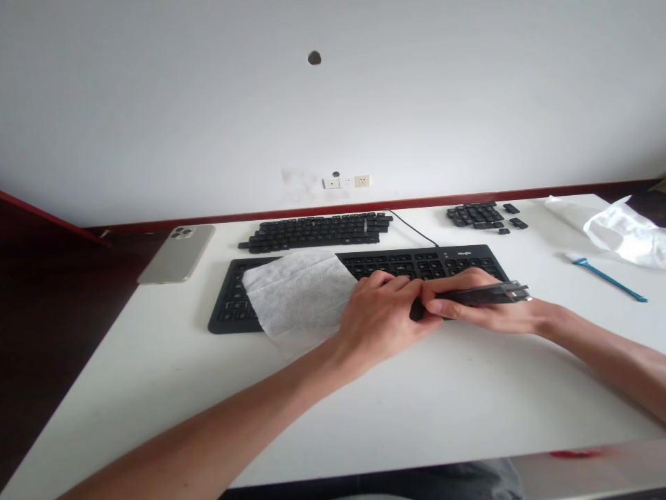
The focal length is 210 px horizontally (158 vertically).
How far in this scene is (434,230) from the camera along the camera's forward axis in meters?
0.381

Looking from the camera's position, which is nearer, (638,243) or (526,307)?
(526,307)

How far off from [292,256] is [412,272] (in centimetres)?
19.5

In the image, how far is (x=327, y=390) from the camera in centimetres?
20.7

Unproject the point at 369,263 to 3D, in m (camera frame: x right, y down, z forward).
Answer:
(0.059, 0.029, 0.339)

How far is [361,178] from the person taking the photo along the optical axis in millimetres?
1188

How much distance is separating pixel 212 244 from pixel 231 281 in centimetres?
12.9

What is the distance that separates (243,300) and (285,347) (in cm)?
10.9

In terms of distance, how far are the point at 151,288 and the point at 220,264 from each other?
0.349ft

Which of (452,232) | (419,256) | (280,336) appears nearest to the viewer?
(280,336)

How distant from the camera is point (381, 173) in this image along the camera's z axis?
45.55 inches

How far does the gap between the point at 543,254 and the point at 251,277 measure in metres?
0.477

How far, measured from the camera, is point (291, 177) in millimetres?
1207

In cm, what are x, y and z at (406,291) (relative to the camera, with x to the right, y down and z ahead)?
(8.6, 6.3, 24.0)

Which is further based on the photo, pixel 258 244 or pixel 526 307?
pixel 258 244

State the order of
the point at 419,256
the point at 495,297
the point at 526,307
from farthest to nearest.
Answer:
the point at 419,256
the point at 526,307
the point at 495,297

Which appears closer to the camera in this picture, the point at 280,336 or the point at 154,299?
the point at 280,336

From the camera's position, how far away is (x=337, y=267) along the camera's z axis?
1.109 ft

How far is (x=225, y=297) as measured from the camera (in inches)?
13.36

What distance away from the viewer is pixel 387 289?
249 mm

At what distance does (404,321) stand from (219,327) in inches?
9.55

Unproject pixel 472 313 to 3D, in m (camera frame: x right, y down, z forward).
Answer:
(0.135, 0.081, 0.193)

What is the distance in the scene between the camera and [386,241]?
0.374 m
